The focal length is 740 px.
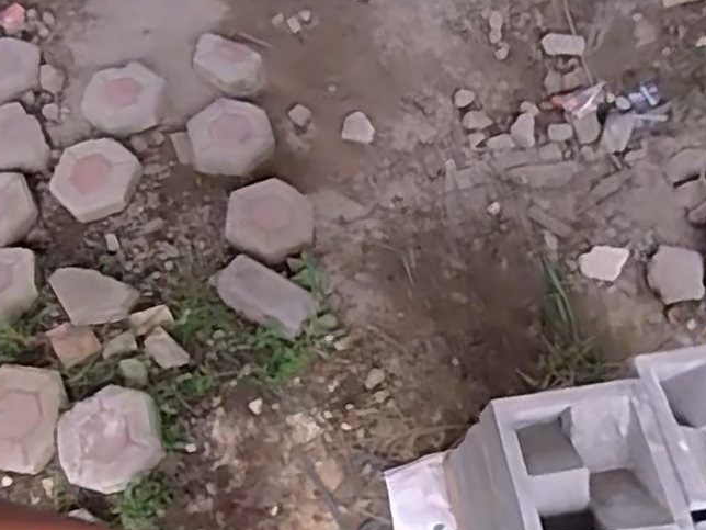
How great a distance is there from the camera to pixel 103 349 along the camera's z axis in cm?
150.2

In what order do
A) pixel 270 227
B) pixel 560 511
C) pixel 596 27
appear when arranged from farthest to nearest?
pixel 596 27 > pixel 270 227 > pixel 560 511

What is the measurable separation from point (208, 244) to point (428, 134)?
0.637 metres

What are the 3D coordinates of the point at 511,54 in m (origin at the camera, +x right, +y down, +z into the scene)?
(0.413, -0.561, 2.025)

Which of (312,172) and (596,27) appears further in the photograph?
(596,27)

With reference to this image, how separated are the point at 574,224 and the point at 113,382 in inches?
42.48

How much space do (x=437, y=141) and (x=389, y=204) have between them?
8.82 inches

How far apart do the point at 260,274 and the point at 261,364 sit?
208 millimetres

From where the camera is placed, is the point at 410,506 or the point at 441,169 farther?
the point at 441,169

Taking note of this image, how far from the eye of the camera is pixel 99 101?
1.795 m

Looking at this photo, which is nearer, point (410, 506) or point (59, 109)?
point (410, 506)

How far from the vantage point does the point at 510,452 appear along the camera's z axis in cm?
99.6

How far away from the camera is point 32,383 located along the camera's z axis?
4.721ft

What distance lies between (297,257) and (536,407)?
75.8 cm

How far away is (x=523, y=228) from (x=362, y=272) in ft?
1.273

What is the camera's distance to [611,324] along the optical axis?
156.1 cm

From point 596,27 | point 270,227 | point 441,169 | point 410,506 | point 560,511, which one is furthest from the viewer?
point 596,27

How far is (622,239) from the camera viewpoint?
1.707 m

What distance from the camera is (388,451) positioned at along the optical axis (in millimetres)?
1461

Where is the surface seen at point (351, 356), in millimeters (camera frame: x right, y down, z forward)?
(-9, 188, 1545)

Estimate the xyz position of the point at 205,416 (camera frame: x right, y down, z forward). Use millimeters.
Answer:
(-296, 301, 1454)

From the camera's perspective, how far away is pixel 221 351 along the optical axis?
4.946 feet

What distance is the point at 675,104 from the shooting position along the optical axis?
1.919 meters
